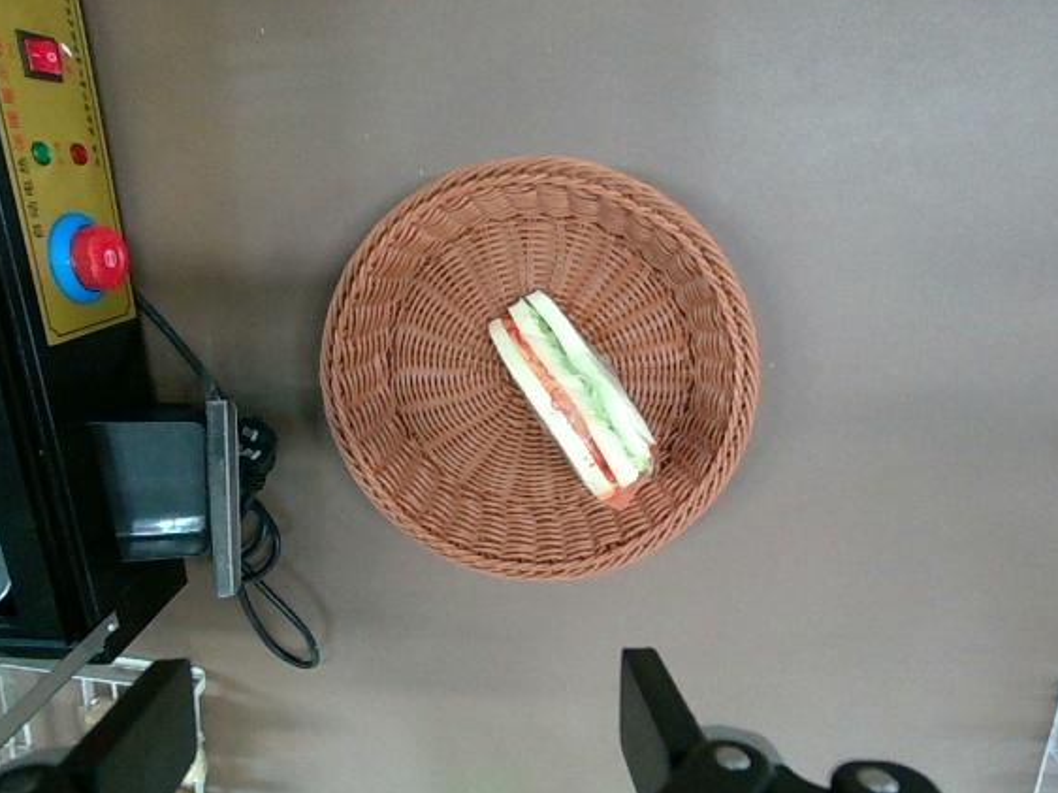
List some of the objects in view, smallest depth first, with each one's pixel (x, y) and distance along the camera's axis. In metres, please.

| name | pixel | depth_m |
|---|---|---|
| sandwich | [599, 430] | 0.438 |
| brown wicker basket | [424, 417] | 0.547 |

